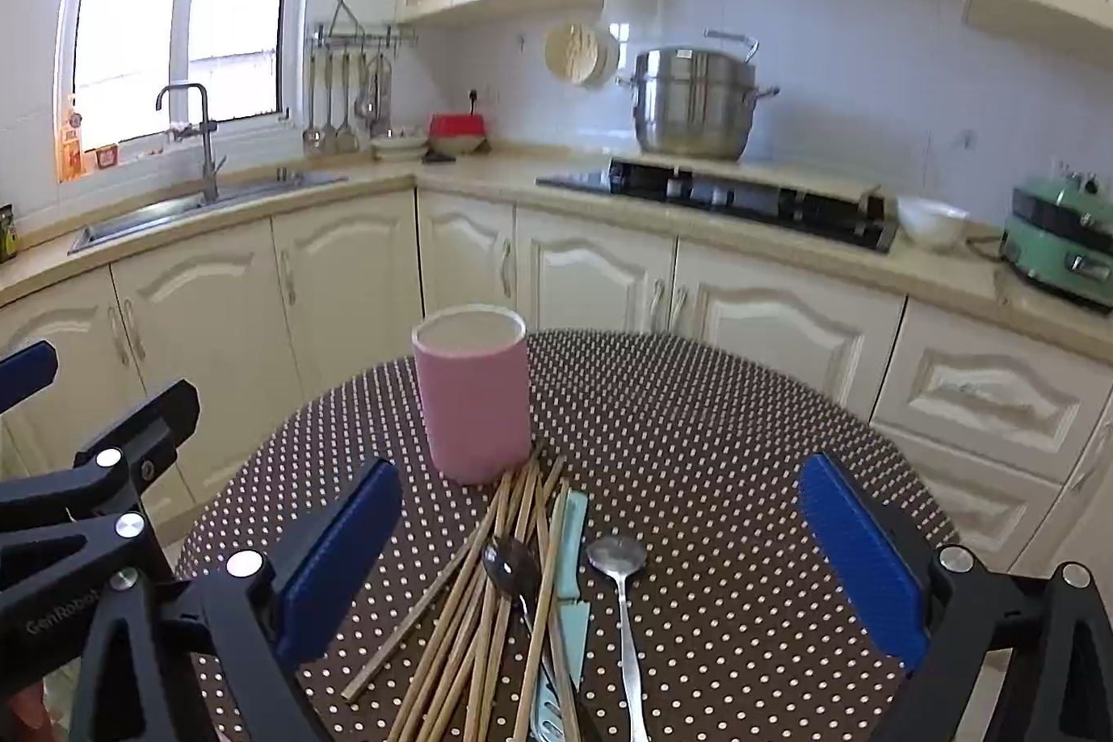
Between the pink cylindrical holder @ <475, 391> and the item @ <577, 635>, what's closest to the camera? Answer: the item @ <577, 635>
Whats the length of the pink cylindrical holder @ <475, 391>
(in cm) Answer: 13.5 cm
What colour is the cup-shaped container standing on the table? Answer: Pink with a white rim
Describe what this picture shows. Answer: Black gripper jaws with blue pads reach over a round table with a dotted cloth, where chopsticks, spoons and a light blue utensil lie near a pink container in a kitchen with cream cabinets.
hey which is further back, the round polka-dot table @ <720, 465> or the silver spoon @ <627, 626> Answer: the round polka-dot table
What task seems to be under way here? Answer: The grippers seem to be about to tidy the chopsticks and other utensils into the pink container.
